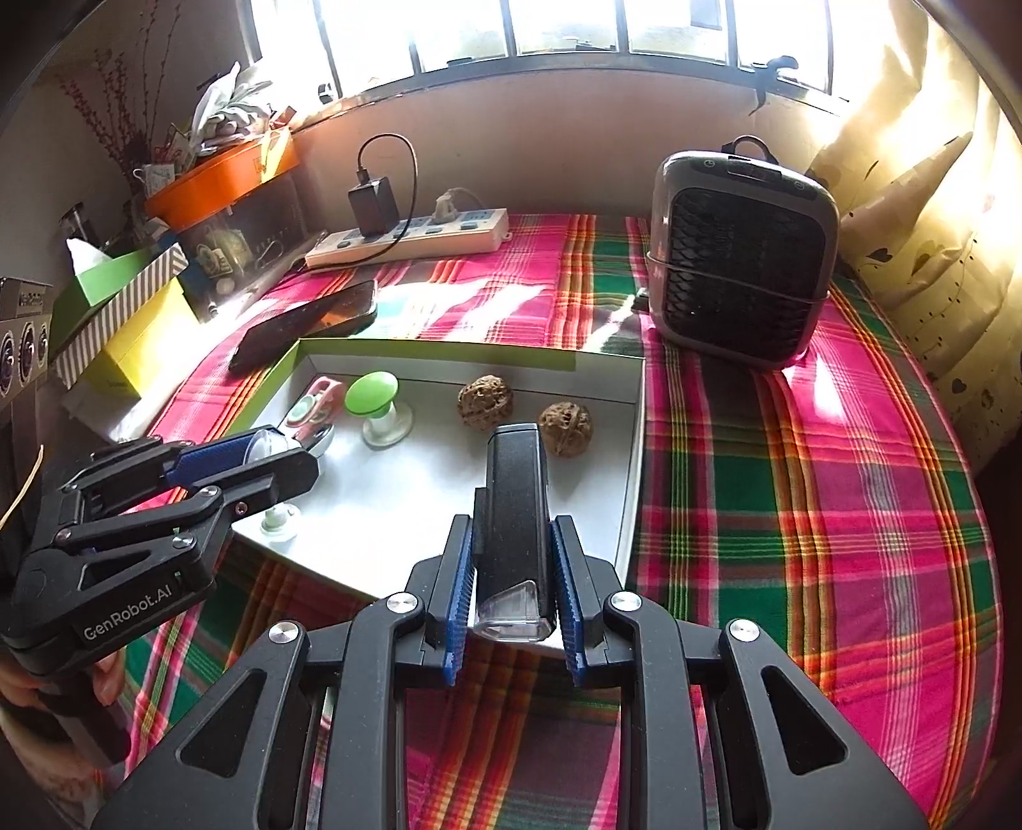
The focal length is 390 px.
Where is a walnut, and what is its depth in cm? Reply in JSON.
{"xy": [566, 424], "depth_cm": 18.8}
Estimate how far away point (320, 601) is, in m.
0.168
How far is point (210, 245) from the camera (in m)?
0.428
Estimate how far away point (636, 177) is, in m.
0.408
